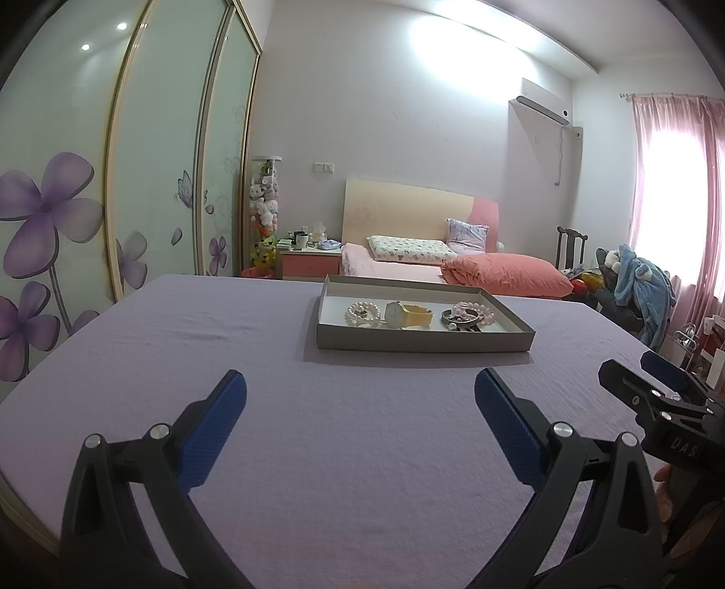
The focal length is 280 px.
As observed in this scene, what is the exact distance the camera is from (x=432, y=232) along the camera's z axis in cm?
238.0

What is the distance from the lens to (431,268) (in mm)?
1914

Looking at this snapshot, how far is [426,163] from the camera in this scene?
2.23m

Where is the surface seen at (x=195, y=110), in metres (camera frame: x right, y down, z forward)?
(-0.896, -1.009, 1.061)

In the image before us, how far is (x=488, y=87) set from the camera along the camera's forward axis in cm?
197.6

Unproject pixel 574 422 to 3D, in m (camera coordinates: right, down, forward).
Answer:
(0.246, 0.146, 0.225)

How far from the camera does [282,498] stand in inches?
6.06

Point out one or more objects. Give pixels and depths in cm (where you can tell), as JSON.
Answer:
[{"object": "flowered sliding wardrobe", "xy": [113, 190]}, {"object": "shallow grey tray", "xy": [424, 341], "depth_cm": 35.0}, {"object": "pink quilt", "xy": [503, 279], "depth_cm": 128.8}, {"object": "purple tablecloth", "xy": [317, 453], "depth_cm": 19.9}, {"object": "pearl bracelet", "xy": [363, 313]}, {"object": "pink curtain", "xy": [671, 195]}]

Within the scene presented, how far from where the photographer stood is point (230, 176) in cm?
178.7

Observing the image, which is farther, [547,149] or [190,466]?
[547,149]

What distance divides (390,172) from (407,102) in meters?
0.70

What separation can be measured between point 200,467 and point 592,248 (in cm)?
336.8

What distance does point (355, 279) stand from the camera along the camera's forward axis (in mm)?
531

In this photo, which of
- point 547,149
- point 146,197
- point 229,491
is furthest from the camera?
point 547,149

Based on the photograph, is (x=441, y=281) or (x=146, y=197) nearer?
(x=146, y=197)

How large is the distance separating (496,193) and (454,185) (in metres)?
0.48

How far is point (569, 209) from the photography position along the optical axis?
2497 mm

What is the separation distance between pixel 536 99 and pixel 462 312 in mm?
3007
